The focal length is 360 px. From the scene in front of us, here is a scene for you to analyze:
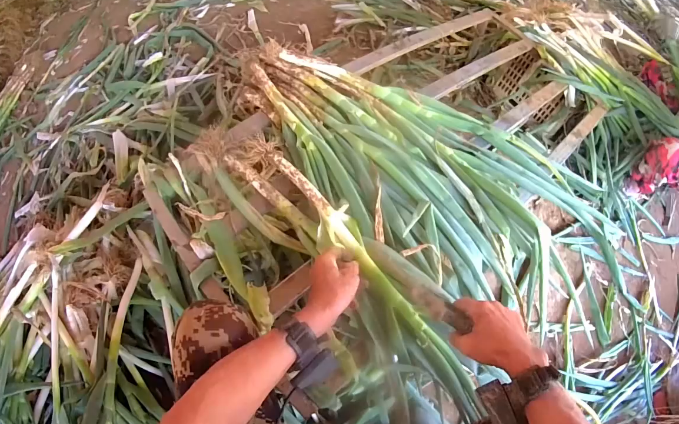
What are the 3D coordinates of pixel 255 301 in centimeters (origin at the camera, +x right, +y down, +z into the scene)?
(-14.2, 14.6, 58.1)

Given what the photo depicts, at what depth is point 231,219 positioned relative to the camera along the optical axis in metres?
0.66

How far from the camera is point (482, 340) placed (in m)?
0.40

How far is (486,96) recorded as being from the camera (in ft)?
4.32

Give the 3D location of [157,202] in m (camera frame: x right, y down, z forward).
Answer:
(-0.363, -0.028, 0.655)

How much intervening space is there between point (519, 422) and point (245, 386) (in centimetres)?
32.9

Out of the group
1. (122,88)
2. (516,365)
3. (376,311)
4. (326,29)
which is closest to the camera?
(516,365)

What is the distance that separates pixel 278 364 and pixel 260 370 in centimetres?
2.6

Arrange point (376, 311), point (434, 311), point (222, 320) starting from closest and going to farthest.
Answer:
point (222, 320), point (434, 311), point (376, 311)

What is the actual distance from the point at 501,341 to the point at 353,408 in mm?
535

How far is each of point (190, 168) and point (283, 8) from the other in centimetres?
112.0

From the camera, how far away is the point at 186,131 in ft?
3.64

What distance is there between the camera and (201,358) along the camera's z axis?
0.40 m

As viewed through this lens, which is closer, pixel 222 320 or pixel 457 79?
pixel 222 320

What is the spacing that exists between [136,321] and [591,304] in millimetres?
1344

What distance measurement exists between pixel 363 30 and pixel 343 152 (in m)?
0.98

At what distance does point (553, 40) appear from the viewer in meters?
1.05

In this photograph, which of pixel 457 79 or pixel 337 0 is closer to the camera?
pixel 457 79

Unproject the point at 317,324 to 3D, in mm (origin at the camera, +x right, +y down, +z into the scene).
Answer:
(-30, 142, 446)

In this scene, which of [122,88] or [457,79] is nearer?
[457,79]

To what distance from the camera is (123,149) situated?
986 mm

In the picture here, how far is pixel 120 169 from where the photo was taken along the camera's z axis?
37.52 inches

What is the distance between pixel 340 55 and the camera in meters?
1.31
